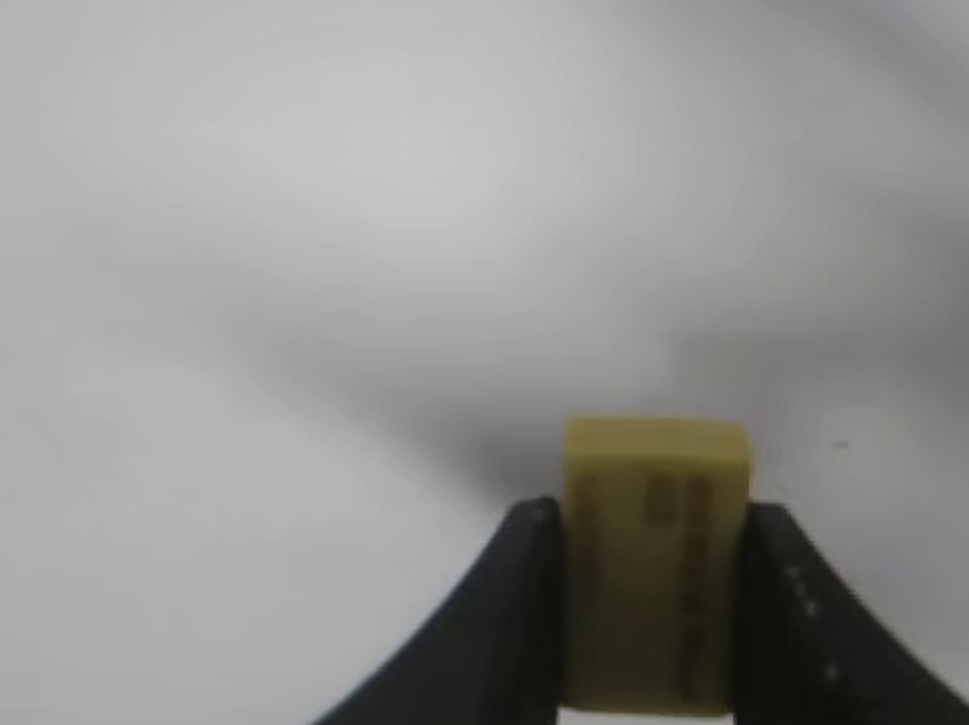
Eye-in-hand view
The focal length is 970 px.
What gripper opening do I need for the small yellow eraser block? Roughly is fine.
It's about 2 centimeters across.
